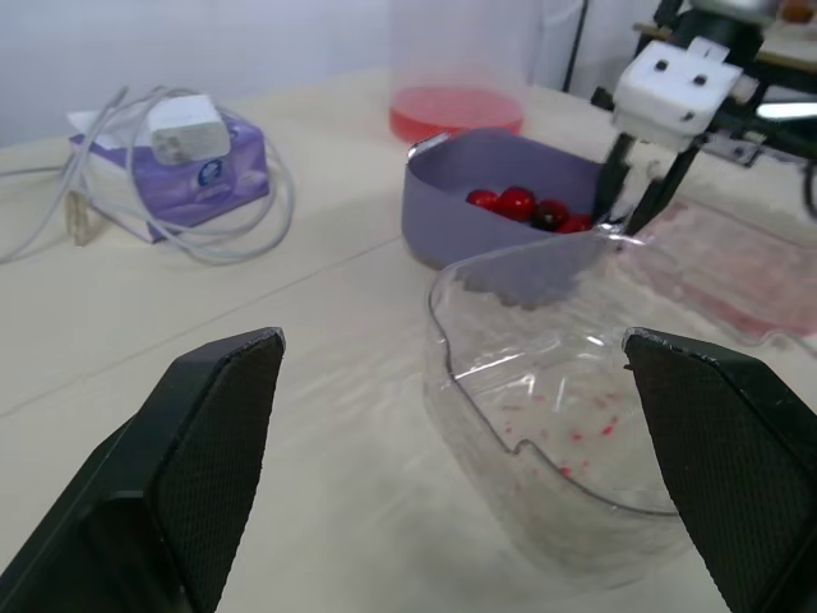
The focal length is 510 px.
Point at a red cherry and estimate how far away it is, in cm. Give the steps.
Location: (517, 201)
Edges: (501, 195), (533, 211)
Apparent span = sqrt((533 - 501)^2 + (211 - 195)^2) = 36 px
True span: about 3.0 cm
Distance = focal length * true span / apparent span = 510 * 3.0 / 36 = 42.5 cm
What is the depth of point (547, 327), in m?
0.324
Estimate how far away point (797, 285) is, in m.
0.319
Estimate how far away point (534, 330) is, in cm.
32.1
